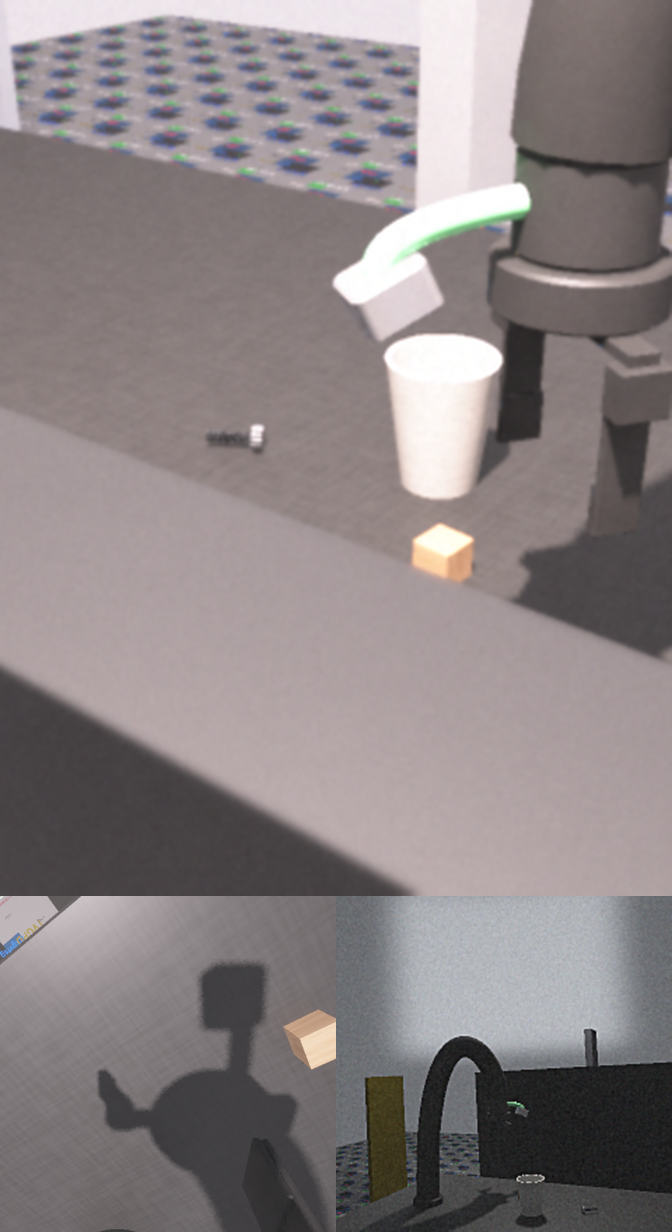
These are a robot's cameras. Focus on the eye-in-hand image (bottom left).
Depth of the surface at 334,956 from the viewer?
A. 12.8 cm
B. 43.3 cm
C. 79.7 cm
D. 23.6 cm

D

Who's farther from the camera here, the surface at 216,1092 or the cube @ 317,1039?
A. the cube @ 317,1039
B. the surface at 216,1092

B

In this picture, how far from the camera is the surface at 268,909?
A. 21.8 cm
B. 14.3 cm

A

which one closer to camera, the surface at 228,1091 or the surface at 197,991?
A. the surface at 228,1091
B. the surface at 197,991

B

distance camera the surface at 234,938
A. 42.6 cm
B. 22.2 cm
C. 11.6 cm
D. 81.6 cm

B

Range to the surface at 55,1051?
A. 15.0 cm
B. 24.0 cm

B

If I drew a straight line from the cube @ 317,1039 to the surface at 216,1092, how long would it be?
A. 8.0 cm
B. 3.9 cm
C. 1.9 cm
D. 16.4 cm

A

